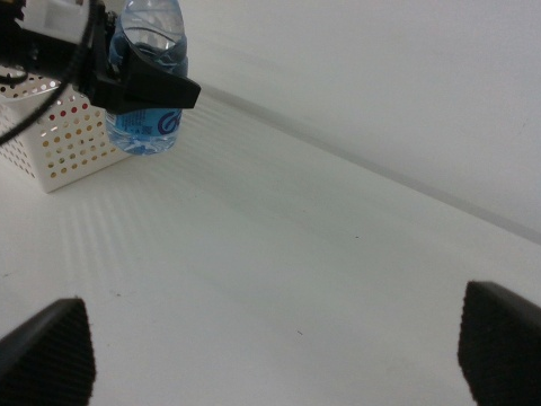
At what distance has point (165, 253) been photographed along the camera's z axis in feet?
1.965

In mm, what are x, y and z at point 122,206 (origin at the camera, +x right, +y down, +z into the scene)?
(-198, 5, 674)

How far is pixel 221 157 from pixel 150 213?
0.528ft

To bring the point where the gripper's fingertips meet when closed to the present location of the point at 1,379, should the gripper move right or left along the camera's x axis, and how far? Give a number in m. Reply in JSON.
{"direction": "left", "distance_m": 0.050}

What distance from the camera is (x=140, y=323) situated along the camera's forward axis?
51.3 centimetres

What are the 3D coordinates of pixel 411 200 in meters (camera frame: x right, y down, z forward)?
(0.188, -0.004, 0.686)

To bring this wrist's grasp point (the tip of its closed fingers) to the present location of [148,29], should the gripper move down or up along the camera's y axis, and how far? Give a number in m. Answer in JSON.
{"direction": "up", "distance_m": 0.156}

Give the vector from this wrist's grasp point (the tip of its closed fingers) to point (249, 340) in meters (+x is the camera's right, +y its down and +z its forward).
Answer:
(-0.023, 0.101, 0.377)

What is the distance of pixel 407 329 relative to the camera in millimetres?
512

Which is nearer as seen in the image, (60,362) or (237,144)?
(60,362)

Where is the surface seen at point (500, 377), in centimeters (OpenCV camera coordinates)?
(4.4, 3.3, 9.9)

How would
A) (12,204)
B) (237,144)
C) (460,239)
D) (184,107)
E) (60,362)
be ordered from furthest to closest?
(237,144) → (12,204) → (460,239) → (184,107) → (60,362)

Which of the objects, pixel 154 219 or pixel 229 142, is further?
pixel 229 142

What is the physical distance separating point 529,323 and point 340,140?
0.754m

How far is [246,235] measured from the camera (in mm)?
623

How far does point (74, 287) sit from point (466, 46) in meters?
0.541

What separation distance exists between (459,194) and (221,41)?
1.650ft

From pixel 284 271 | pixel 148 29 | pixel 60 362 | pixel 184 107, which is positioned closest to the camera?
pixel 60 362

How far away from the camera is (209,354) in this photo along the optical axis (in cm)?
48.2

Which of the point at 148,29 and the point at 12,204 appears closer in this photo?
the point at 148,29

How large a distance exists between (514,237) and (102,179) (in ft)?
1.805

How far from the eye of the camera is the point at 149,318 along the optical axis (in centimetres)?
51.7

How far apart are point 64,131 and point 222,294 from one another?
32.8 cm

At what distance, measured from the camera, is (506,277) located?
0.572 m

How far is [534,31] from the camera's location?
577 millimetres

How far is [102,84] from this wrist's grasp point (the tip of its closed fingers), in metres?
0.286

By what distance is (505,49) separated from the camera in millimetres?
607
